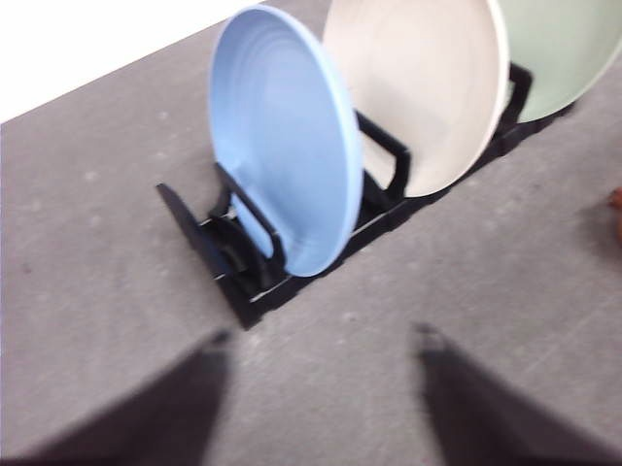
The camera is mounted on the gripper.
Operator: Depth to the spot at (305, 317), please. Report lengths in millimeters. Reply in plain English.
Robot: The spot at (305, 317) lies at roughly 369 millimeters from the camera.
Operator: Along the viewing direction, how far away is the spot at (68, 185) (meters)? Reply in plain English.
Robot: Relative to the camera, the spot at (68, 185) sits at a depth of 0.510 meters.
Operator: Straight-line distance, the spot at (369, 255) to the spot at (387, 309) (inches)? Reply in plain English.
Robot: The Euclidean distance from the spot at (369, 255) to the spot at (387, 309) measures 2.2 inches.
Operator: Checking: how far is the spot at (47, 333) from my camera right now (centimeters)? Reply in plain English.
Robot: Measured from the camera, the spot at (47, 333) is 39.2 centimeters away.
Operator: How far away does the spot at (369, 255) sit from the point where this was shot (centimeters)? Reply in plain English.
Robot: The spot at (369, 255) appears at a camera distance of 39.7 centimeters.
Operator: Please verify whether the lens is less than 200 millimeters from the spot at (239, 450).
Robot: No
